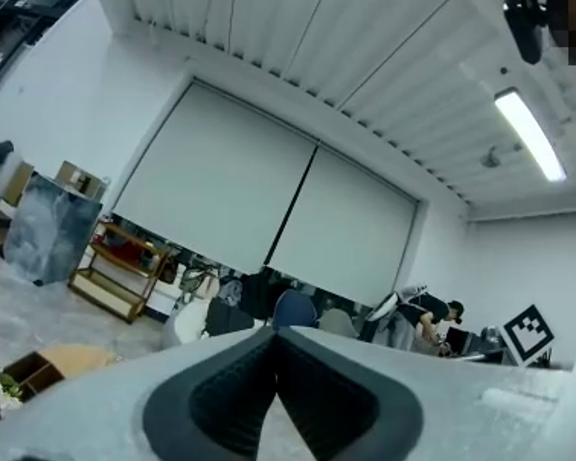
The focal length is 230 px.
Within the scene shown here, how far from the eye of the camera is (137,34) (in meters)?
1.925

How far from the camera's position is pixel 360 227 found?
2905mm

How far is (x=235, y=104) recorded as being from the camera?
2.490m

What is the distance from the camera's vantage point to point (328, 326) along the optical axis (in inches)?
94.87

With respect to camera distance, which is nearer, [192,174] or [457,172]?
[192,174]

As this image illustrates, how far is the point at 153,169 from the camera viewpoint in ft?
7.174

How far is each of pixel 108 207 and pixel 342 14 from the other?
2777 millimetres

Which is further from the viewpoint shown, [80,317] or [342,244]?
[342,244]

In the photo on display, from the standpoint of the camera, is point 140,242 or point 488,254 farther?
point 488,254

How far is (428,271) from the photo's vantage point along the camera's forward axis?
2993 mm

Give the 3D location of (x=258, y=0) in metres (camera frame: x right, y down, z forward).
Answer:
(-0.232, -1.978, 1.423)

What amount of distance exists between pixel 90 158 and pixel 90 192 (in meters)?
0.399

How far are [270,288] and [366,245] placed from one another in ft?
4.388

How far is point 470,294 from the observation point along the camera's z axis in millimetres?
2874

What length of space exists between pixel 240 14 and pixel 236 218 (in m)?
2.096

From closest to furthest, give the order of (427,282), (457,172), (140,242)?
(140,242), (457,172), (427,282)

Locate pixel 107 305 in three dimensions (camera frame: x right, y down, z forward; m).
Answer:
(-1.512, 0.662, 1.596)

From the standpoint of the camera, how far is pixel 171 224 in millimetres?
2249

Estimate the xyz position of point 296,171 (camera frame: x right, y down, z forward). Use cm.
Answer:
(10.4, -71.2, 268.6)

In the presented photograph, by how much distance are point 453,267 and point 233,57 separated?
4211mm

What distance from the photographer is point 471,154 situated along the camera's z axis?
2.228m

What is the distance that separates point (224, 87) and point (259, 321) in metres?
2.703

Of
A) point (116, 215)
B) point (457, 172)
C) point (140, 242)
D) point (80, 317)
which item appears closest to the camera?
point (80, 317)
